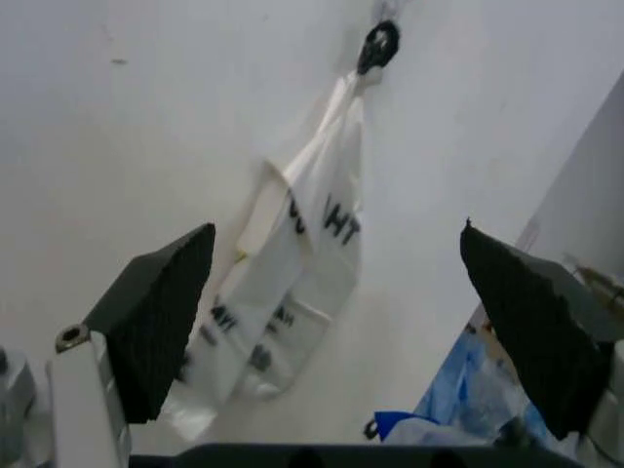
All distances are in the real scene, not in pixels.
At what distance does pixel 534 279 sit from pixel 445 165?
1.542 feet

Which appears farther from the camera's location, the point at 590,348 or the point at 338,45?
the point at 338,45

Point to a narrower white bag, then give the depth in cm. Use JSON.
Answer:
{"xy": [292, 274], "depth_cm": 43.0}

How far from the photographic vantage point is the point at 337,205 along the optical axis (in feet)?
1.459

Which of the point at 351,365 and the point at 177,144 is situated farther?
the point at 351,365

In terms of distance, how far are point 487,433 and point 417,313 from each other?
1.595ft

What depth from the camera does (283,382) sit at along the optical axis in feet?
1.696

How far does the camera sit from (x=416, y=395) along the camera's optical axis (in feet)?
2.445

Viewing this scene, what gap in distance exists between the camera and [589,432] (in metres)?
0.073

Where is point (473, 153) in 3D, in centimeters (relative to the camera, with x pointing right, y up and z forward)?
(27.5, 10.3, 53.6)

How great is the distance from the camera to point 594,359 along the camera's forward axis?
0.235 feet

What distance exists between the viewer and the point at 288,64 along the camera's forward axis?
0.367 m

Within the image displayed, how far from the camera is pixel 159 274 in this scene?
8.6cm

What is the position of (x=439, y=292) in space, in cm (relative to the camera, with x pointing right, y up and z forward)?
(25.7, -8.8, 63.6)

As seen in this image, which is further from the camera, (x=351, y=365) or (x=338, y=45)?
(x=351, y=365)

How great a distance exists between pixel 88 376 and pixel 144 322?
0.054 feet

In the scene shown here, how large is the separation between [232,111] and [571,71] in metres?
0.599

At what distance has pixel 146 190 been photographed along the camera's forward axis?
0.353m
